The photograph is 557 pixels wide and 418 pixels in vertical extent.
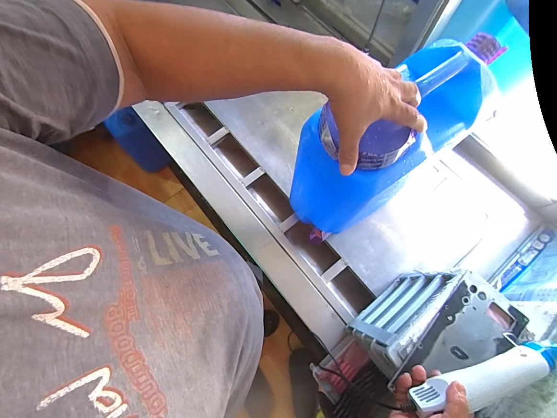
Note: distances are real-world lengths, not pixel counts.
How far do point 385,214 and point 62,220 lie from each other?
76.7 cm

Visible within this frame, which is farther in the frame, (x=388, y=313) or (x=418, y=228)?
(x=418, y=228)

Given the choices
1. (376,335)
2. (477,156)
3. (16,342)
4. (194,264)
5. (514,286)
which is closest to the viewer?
(16,342)

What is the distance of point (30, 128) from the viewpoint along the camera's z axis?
20.4cm

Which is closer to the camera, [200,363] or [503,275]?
[200,363]

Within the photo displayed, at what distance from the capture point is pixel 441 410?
34.4cm

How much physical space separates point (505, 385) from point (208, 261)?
420 mm

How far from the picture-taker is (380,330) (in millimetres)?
542

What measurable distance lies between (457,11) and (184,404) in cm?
103.7

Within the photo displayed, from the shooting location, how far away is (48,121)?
0.21 metres

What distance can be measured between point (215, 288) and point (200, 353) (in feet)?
0.24

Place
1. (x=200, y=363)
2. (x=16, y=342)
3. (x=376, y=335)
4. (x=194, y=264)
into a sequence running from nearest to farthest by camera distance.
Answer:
1. (x=16, y=342)
2. (x=200, y=363)
3. (x=194, y=264)
4. (x=376, y=335)

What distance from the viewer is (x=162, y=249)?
11.92 inches

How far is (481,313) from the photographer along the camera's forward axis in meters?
0.47

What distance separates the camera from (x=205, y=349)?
0.930 ft

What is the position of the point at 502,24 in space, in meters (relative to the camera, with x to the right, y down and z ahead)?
(0.590, -0.486, 0.730)

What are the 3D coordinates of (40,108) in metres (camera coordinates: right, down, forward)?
(-0.176, -0.074, 0.204)

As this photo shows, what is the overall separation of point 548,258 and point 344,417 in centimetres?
67.1

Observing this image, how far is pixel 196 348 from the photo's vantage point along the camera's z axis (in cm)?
27.7

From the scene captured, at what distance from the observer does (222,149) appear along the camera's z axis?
904 millimetres

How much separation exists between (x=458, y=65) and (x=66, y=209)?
20.33 inches

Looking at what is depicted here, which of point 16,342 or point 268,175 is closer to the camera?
point 16,342

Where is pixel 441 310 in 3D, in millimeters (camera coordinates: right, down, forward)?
(274, 171, 468)
